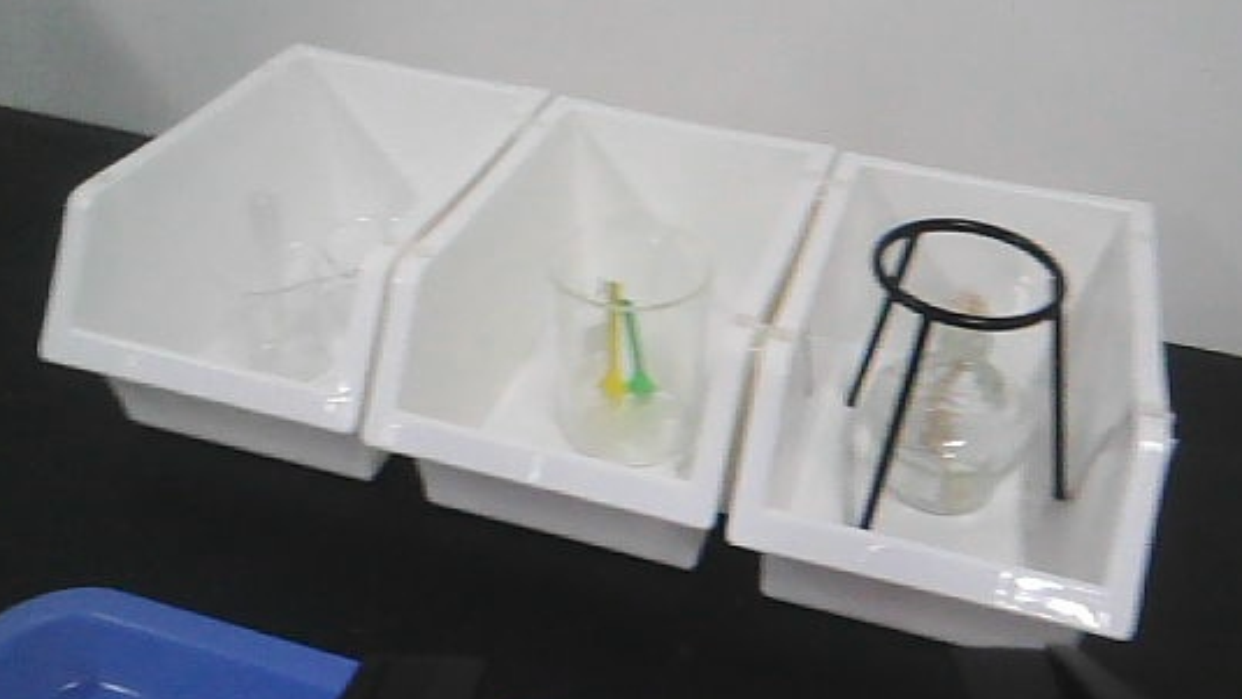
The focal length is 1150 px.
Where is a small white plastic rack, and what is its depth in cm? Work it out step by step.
Pixel: (370, 289)
Endpoints: (63, 237), (1170, 446)
Size in the image = sqrt((1170 - 63)**2 + (446 - 237)**2) = 1127 px
Real size ~ 47.7 cm
Depth = focal length * real size / size in the image = 1150 * 47.7 / 1127 = 48.7 cm
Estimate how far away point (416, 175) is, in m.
0.669
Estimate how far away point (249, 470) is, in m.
0.550
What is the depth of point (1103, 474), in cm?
48.1
